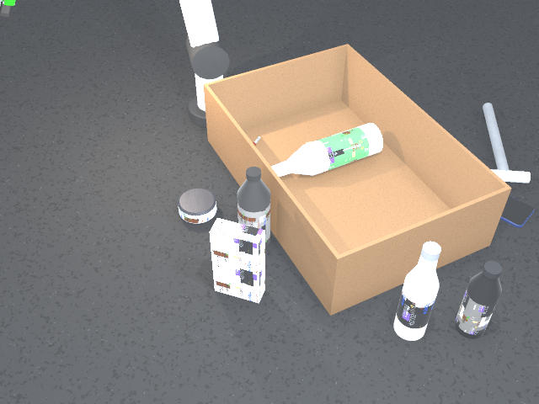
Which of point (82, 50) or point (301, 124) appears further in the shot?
point (82, 50)

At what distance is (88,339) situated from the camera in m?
1.186

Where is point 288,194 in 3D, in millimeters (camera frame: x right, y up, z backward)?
(37, 15, -1224)

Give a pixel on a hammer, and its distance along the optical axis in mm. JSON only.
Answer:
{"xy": [500, 151], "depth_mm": 1540}

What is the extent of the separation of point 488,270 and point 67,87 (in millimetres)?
1242

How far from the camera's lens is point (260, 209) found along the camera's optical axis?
49.63 inches

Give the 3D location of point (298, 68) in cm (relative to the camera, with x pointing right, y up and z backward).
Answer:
(7.3, 33.4, -158.1)

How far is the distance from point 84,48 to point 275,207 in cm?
95.7

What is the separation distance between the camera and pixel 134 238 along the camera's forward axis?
1.367 metres

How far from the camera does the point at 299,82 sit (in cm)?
161.1

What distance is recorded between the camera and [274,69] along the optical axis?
154.7 cm

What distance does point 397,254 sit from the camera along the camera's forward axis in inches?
47.14

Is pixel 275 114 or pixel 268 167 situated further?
pixel 275 114

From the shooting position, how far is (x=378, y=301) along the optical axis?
1.252m

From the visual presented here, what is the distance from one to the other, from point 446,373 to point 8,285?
0.869 metres

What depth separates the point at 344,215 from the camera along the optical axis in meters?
1.417

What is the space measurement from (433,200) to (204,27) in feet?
2.172

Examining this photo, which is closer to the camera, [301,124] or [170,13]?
[301,124]
